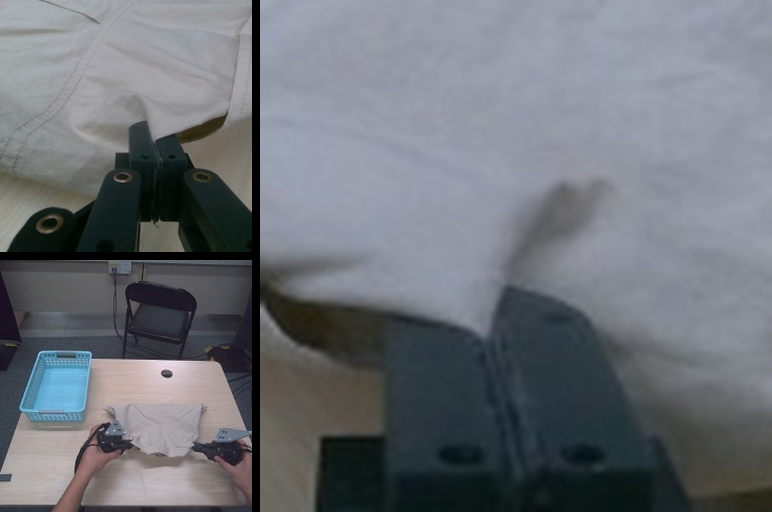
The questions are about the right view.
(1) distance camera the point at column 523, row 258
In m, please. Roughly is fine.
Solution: 0.13
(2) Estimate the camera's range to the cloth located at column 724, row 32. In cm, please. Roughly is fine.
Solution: 18
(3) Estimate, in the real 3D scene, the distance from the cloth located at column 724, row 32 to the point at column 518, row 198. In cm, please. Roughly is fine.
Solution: 6
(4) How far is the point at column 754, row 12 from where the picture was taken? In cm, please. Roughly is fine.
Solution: 19
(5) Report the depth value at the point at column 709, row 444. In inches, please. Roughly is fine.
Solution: 5
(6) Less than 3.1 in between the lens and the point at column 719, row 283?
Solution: no
